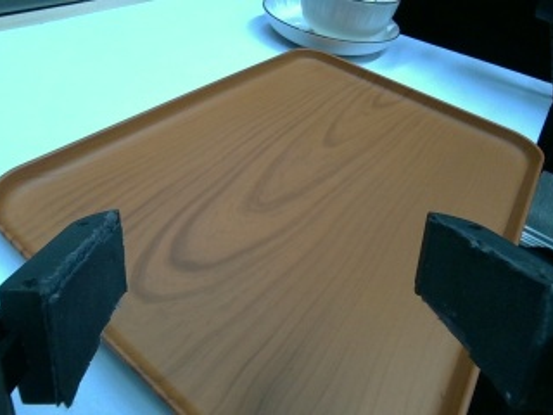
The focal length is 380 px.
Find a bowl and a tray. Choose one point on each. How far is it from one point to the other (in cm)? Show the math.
Bowl: at (344, 19), depth ≈ 42.9 cm
Tray: at (275, 178), depth ≈ 27.6 cm
Offset in the image plane ≈ 21.6 cm
Depth offset = 42.9 − 27.6 = 15.3 cm
Distance = √(offset in the image plane² + depth offset²) = √(21.6² + 15.3²) = 26.5 cm
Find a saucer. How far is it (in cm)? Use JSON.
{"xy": [296, 30], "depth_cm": 44.0}
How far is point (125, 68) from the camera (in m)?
0.37
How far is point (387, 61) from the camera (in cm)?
46.0
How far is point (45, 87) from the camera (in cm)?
33.3
